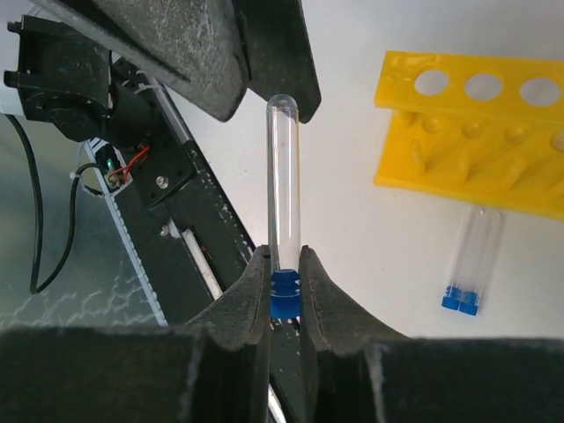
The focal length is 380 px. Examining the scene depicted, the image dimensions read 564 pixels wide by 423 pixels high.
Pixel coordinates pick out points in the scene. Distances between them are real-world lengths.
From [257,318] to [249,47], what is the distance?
0.374ft

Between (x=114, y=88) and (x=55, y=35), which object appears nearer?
(x=55, y=35)

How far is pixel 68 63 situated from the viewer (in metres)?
0.324

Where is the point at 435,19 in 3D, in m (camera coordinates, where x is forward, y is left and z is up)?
(0.343, -0.141, 0.176)

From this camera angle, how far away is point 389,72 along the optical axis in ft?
0.845

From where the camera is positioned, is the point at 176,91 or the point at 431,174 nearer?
the point at 176,91

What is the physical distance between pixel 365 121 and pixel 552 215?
0.559 ft

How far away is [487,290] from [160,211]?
32.7cm

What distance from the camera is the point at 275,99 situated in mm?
151

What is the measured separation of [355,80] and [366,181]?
10.1 centimetres

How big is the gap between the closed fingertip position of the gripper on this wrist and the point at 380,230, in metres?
0.199

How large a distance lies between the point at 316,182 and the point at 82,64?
23.1cm

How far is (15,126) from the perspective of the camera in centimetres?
50.4

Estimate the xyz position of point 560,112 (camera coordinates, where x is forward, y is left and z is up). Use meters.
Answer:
(0.215, -0.162, 0.058)

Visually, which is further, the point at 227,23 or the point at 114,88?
the point at 114,88

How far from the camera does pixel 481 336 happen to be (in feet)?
0.944

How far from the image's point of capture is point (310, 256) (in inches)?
5.17

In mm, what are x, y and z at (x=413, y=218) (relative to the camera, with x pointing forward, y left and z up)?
(321, -113, -6)

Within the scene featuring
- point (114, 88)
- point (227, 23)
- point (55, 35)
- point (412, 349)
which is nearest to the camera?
point (412, 349)

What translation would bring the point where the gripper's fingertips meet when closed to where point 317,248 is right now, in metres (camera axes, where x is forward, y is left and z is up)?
(0.200, -0.031, -0.017)

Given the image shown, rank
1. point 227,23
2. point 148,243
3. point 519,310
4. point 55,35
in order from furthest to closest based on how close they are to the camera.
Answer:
point 148,243 > point 55,35 > point 519,310 > point 227,23

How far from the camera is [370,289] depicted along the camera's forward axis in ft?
1.067

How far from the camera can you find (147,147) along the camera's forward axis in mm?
429

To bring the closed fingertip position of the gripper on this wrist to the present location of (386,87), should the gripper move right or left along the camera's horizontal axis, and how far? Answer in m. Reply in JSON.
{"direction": "right", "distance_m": 0.069}

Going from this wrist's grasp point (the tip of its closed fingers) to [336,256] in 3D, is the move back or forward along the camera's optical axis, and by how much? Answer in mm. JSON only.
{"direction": "forward", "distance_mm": 192}

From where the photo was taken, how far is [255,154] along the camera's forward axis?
1.286 feet

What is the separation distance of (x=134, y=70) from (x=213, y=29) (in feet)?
1.405
